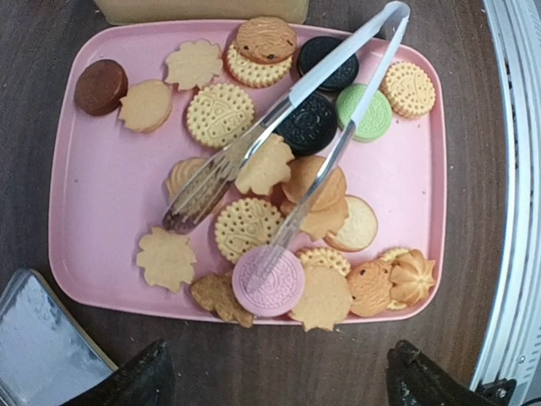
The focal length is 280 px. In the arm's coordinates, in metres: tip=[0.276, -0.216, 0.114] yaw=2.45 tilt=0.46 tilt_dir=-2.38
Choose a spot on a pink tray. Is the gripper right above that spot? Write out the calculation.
Pink tray: pixel (112, 169)
Going straight down, the gripper lands at: (273, 303)
Offset right in the image ~ -0.120 m
Offset up in the image ~ 0.085 m
Image right, in the arm's axes = (cos(yaw), sin(yaw)) = (cos(2.45), sin(2.45)) = (-0.770, 0.638)
Image up, in the arm's axes = (-sin(yaw), cos(yaw)) = (-0.638, -0.770)
Move = offset right * image right + offset up * image up = -0.120 * (-0.770, 0.638) + 0.085 * (-0.638, -0.770) = (0.038, -0.142) m
New position = tip + move = (0.276, -0.216) + (0.038, -0.142) = (0.314, -0.358) m
Length of the move = sqrt(0.038**2 + (-0.142)**2) = 0.147 m
Lined up (within 0.02 m)? 0.147 >= 0.02, so no
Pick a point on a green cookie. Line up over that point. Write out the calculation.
Green cookie: pixel (376, 122)
Going straight down, the gripper lands at: (273, 303)
Offset right in the image ~ 0.075 m
Offset up in the image ~ 0.122 m
Image right, in the arm's axes = (cos(yaw), sin(yaw)) = (cos(2.45), sin(2.45)) = (-0.770, 0.638)
Image up, in the arm's axes = (-sin(yaw), cos(yaw)) = (-0.638, -0.770)
Move = offset right * image right + offset up * image up = 0.075 * (-0.770, 0.638) + 0.122 * (-0.638, -0.770) = (-0.136, -0.046) m
New position = tip + move = (0.276, -0.216) + (-0.136, -0.046) = (0.140, -0.262) m
Length of the move = sqrt((-0.136)**2 + (-0.046)**2) = 0.144 m
Lined up already (within 0.02 m)? 0.144 >= 0.02, so no
